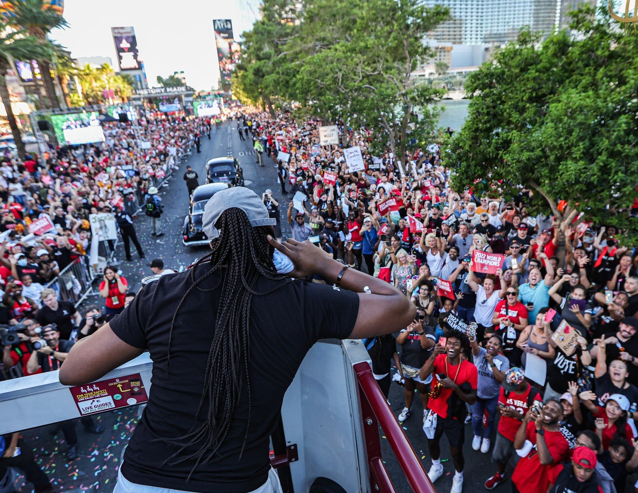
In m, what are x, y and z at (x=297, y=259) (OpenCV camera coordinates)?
(-0.09, 0.05, 1.77)

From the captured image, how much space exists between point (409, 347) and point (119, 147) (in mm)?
34996

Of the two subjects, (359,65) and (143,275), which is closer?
(143,275)

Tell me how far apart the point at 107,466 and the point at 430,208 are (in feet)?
28.9

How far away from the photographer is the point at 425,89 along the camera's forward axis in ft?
51.9

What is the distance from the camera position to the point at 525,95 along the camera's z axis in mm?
7533

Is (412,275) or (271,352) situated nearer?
(271,352)

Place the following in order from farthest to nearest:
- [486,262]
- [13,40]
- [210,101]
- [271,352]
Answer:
[210,101], [13,40], [486,262], [271,352]

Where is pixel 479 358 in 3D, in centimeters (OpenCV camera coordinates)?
(199, 138, 508)

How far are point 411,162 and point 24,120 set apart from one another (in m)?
62.3

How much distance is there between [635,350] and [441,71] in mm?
15471

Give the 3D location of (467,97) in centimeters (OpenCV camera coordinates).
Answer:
(307, -308, 820)

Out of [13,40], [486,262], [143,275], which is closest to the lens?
[486,262]

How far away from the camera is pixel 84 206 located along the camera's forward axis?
1412 cm

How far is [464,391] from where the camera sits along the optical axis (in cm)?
451

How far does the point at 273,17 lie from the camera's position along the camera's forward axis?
128ft

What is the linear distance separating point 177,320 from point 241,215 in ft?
1.50

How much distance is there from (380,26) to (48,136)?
27246 mm

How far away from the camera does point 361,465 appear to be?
2032 mm

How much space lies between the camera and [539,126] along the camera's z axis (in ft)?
23.4

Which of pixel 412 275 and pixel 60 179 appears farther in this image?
pixel 60 179

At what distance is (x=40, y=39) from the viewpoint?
34.6 metres

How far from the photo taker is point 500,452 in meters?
4.67
